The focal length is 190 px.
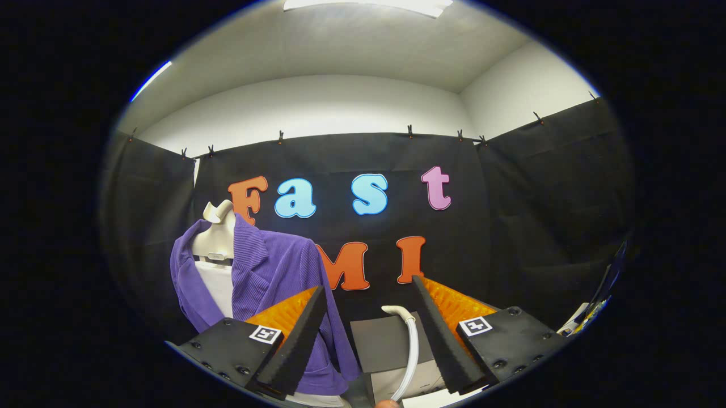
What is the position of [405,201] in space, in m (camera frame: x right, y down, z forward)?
(0.214, -0.065, 1.025)

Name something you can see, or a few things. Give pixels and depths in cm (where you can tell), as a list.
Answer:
- grey box [385, 343]: 45.0 cm
- pale mannequin bust [218, 238]: 30.0 cm
- white panel [218, 289]
- purple jacket [272, 272]: 29.3 cm

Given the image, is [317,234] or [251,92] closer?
[317,234]

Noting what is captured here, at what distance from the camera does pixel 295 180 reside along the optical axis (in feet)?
3.125

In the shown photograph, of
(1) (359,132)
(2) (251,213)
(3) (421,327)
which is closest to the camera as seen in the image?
(3) (421,327)

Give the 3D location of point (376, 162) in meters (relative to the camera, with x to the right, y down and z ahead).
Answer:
(0.057, -0.324, 1.045)

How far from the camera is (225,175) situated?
0.915 meters

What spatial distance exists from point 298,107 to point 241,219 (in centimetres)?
179.5

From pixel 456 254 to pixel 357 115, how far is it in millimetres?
1680

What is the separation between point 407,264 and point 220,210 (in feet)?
3.045

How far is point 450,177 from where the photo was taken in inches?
43.98

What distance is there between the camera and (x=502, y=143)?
3.332 feet

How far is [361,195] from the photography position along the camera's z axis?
985 mm

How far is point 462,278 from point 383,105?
200.8cm

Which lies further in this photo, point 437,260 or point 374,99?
point 374,99

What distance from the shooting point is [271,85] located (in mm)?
1505

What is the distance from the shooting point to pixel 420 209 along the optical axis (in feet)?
3.401

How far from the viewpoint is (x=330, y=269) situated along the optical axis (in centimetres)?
91.3
